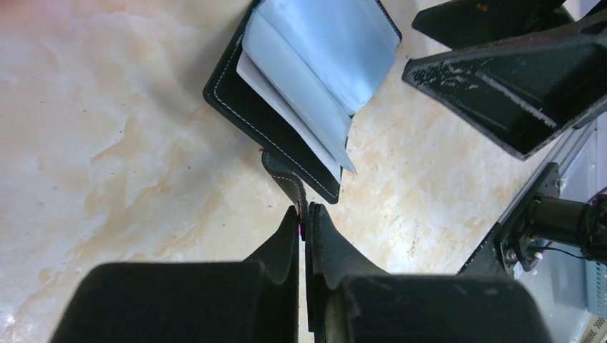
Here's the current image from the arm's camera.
the spot at pixel [255, 68] depth (from camera) ... 5.9 in.
the spot at pixel [182, 16] depth value ... 6.3 in.
the spot at pixel [429, 194]/the spot at pixel [515, 199] farther from lens ... The spot at pixel [515, 199].
camera range to the spot at pixel [324, 178] ... 7.1 in.
